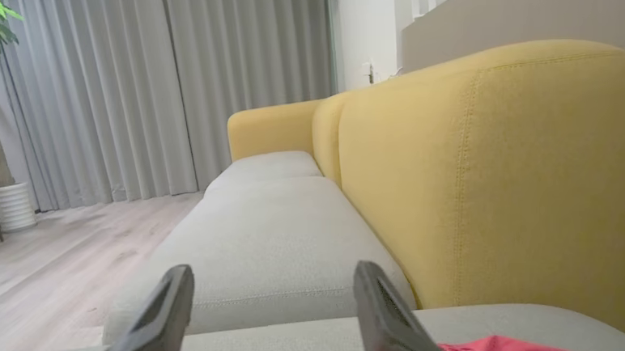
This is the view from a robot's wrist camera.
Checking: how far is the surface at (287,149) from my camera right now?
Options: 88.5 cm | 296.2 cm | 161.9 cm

296.2 cm

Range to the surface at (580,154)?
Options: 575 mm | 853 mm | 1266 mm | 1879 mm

575 mm

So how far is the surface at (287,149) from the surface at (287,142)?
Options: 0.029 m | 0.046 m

0.046 m

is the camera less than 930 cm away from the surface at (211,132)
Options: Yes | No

Yes

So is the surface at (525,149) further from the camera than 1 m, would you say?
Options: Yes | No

No

